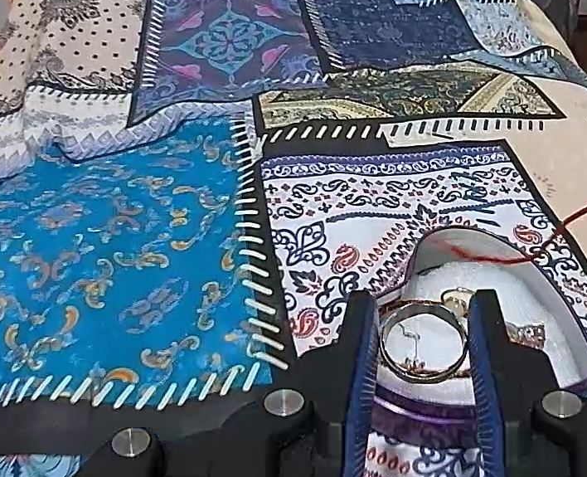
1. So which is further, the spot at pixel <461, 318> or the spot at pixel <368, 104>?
the spot at pixel <368, 104>
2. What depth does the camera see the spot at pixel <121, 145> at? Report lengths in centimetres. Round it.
42 cm
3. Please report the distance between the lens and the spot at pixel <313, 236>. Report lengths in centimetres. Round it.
27 cm
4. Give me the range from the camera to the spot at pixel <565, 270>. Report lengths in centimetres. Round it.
25 cm
